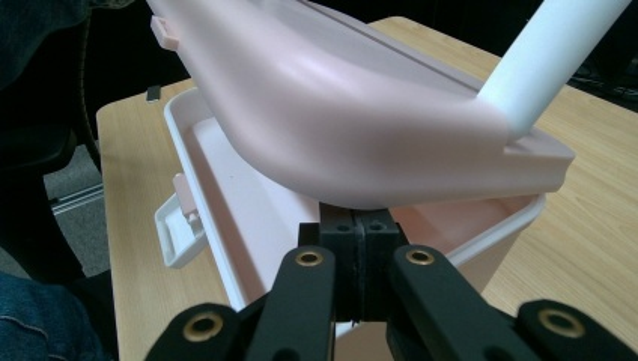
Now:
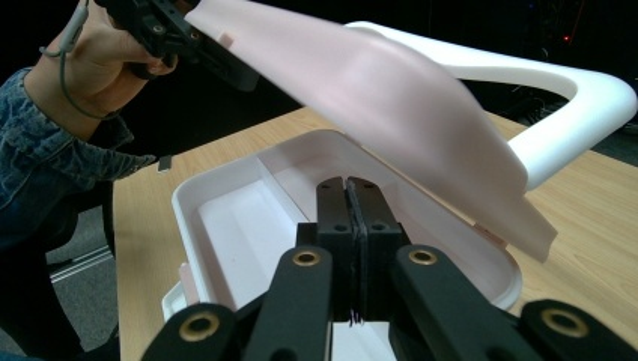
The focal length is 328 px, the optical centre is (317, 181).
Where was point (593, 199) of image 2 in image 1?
[600, 146]
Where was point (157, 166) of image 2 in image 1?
[145, 96]
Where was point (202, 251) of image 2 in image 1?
[198, 169]
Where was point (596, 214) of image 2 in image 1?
[601, 160]
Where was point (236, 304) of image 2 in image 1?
[236, 220]
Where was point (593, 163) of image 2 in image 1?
[604, 111]
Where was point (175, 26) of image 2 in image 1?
moved
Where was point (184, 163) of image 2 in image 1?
[174, 93]
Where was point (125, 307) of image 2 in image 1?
[115, 232]
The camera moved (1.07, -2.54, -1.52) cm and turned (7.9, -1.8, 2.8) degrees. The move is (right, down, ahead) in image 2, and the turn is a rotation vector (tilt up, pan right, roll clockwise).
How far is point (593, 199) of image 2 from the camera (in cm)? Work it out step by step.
In image 1: (600, 146)
Lens distortion: small
Without the rotation = (600, 146) rotated by (-7.9, 1.8, -2.8) degrees = (615, 177)
Disparity in x = 615 - 593 = 22 px
Pixels from centre = 615 - 317 = 298 px
Depth = (focal length * move right - pixels from centre * move ahead) / disparity = (328 * 1.07 - 298 * (-1.52)) / 22 = (350.96 - (-452.96)) / 22 = 803.92 / 22 = 36.5 cm
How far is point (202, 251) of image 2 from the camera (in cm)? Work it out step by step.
In image 1: (198, 169)
Lens distortion: small
Without the rotation = (198, 169) rotated by (-7.9, 1.8, -2.8) degrees = (210, 220)
Disparity in y = 220 - 251 = -31 px
Pixels from centre = 220 - 181 = 39 px
Depth = (focal length * move down - pixels from centre * move ahead) / disparity = (328 * (-2.54) - 39 * (-1.52)) / (-31) = (-833.12 - (-59.28)) / (-31) = -773.84 / (-31) = 25.0 cm
